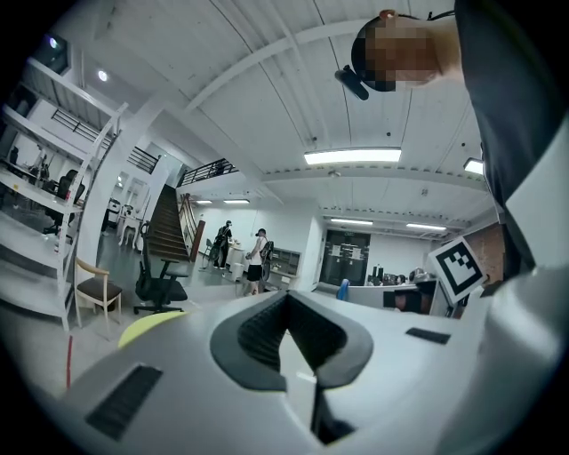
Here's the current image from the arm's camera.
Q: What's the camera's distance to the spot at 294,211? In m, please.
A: Somewhere near 3.649 metres.
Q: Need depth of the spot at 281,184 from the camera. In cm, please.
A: That's 312.1 centimetres.
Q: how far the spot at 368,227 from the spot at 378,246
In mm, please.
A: roughly 856 millimetres
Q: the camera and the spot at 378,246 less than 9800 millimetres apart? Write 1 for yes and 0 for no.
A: 1
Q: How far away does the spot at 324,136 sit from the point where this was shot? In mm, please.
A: I'd say 1565 millimetres.
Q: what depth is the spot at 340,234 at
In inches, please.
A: 204.1 inches, roughly.
